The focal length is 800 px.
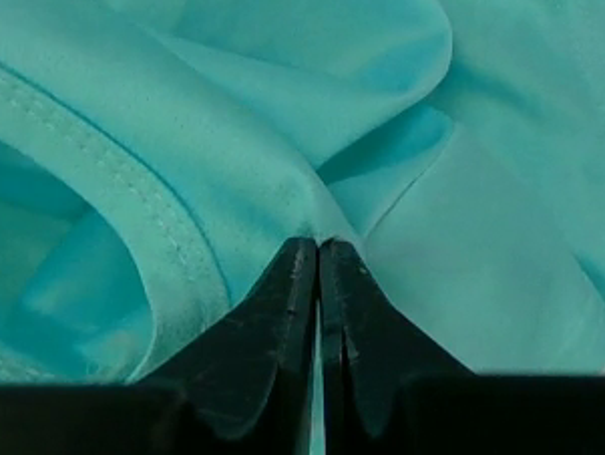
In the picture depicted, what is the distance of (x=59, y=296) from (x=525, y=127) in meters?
0.145

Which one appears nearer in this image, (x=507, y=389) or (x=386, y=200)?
(x=507, y=389)

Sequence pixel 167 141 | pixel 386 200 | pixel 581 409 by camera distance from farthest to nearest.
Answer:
1. pixel 386 200
2. pixel 167 141
3. pixel 581 409

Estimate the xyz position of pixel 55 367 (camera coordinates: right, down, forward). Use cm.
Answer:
(-6.7, 3.8, 22.1)

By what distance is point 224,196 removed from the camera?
0.173m

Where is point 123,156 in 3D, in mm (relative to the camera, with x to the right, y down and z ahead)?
(-38, -15, 169)

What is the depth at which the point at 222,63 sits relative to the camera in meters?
0.212

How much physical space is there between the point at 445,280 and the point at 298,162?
71mm

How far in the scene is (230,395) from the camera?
7.9cm

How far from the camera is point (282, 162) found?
0.568ft

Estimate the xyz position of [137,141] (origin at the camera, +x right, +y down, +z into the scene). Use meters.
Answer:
(-0.035, -0.019, 0.170)

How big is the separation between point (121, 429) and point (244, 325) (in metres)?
0.061

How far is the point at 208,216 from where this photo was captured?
0.568ft

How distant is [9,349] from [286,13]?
0.397ft

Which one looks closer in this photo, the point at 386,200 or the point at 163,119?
the point at 163,119

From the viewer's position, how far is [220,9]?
8.69 inches

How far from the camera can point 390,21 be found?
0.225 meters

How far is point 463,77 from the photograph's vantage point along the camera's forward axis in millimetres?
236

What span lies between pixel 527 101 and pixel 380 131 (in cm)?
4.7

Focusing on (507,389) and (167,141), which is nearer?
(507,389)

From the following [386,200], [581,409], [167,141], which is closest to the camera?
[581,409]

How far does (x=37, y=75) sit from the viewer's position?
0.167 metres
